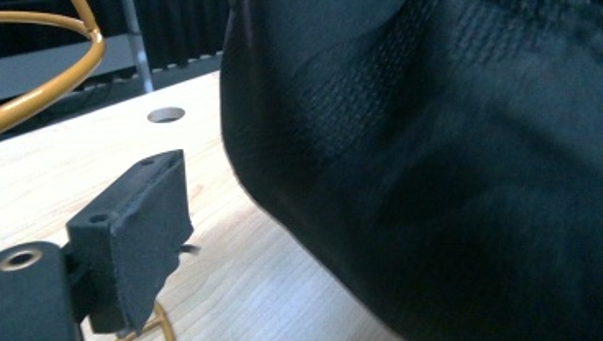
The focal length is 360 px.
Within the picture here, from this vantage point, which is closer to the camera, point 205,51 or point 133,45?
point 133,45

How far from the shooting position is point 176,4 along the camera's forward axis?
2.20 metres

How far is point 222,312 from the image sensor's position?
0.24 m

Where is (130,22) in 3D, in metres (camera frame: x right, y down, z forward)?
(-0.780, -0.675, 1.569)

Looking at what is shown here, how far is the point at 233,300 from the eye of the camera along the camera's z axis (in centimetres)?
24.6

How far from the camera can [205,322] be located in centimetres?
23.2

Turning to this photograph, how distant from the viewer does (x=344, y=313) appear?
239 mm

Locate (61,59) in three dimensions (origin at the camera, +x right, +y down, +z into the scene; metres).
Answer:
(-1.037, -0.477, 1.479)

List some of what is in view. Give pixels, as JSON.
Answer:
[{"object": "cap", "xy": [449, 168]}]

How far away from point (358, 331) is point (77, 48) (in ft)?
5.76

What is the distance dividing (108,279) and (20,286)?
1.6 centimetres

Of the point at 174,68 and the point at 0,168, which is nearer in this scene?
the point at 0,168

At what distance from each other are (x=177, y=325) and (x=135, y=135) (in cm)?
27.7

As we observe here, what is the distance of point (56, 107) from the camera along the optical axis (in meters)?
1.82

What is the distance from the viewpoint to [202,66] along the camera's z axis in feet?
7.89

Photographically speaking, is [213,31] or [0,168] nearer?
[0,168]

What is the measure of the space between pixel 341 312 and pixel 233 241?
0.10 m

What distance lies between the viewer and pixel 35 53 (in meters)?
1.40
